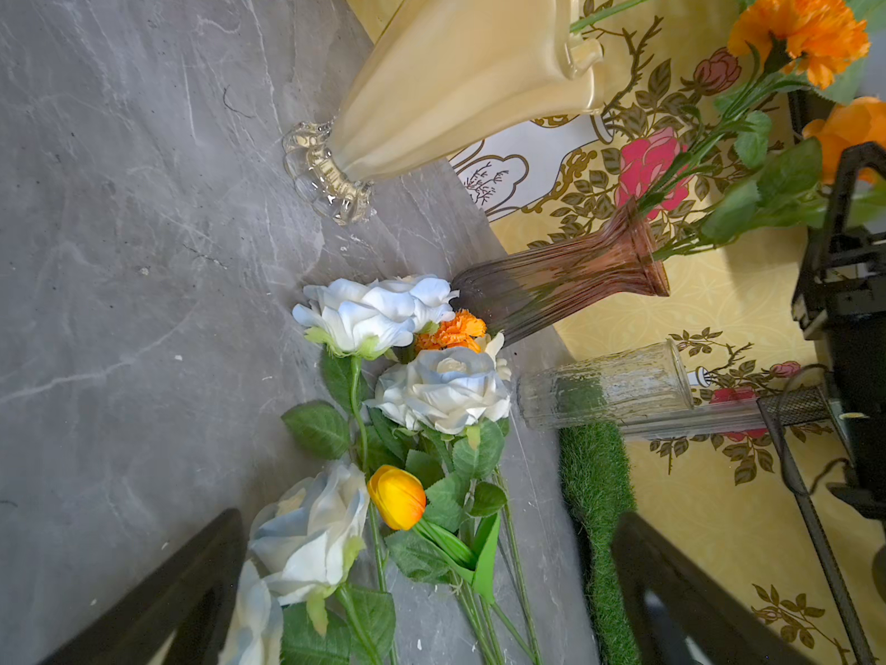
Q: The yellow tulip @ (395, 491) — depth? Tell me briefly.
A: About 256 millimeters.
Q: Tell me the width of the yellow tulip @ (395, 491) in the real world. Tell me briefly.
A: Roughly 33 millimeters.
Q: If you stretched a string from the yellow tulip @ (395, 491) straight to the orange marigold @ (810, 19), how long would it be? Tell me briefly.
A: Somewhere around 382 millimeters.
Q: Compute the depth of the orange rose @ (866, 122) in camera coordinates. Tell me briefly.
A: About 295 millimeters.
